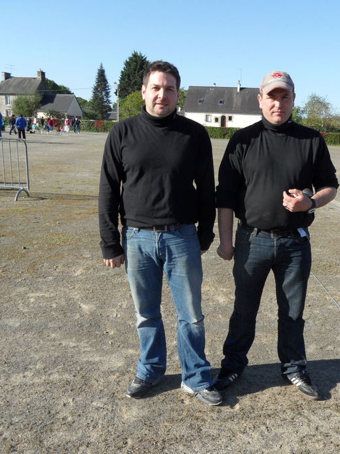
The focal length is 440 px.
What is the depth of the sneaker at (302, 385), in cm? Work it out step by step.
Opposite edges: (290, 373), (319, 399)
True size across the line of sight: about 22.9 cm
Size in pixels = sqrt((319 - 290)^2 + (399 - 373)^2) = 39 px
Depth = focal length * true size / size in pixels = 440 * 22.9 / 39 = 258.4 cm
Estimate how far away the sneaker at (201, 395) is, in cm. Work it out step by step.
Opposite edges: (181, 389), (222, 399)
True size across the line of sight: about 24.3 cm
Size in pixels = sqrt((222 - 181)^2 + (399 - 389)^2) = 42 px
Depth = focal length * true size / size in pixels = 440 * 24.3 / 42 = 254.6 cm
